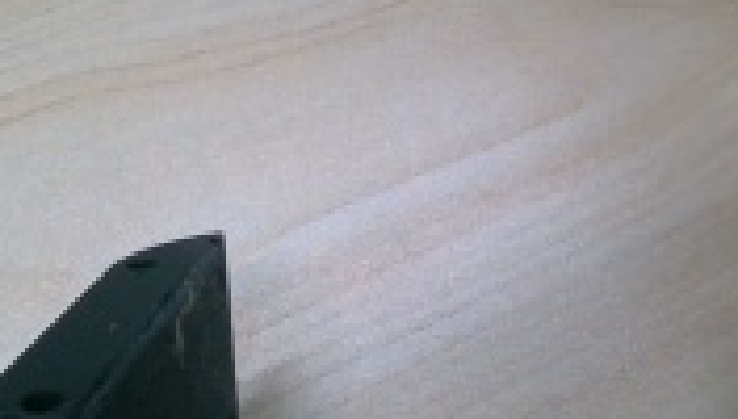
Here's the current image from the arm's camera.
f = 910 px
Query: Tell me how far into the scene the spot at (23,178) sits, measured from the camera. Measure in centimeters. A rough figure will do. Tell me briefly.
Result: Roughly 13 cm from the viewpoint.
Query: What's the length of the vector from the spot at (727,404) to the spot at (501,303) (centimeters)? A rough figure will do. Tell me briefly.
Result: Around 3 cm.
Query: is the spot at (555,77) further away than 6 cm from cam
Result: yes
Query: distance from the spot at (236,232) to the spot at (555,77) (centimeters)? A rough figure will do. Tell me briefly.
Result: Straight line: 5 cm.
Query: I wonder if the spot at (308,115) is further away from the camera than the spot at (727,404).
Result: yes
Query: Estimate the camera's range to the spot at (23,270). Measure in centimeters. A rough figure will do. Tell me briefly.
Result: Somewhere near 12 cm.
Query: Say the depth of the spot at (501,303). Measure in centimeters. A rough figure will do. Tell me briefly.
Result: Somewhere near 11 cm.
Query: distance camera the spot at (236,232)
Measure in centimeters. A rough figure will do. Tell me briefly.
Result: Depth: 12 cm.
